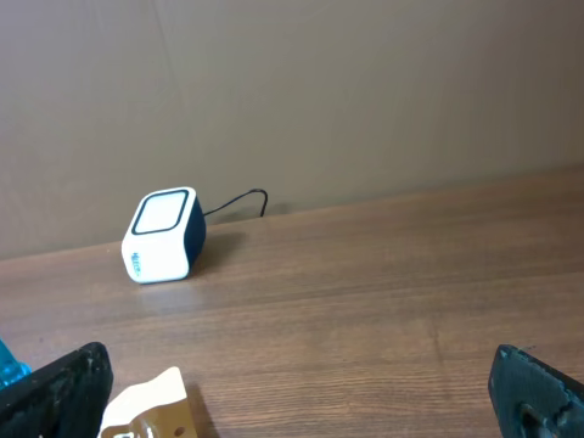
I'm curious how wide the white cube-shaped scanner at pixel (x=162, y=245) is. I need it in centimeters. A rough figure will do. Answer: ~11 centimeters.
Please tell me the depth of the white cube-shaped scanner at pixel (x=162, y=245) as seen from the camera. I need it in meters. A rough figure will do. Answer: ~0.50 meters.
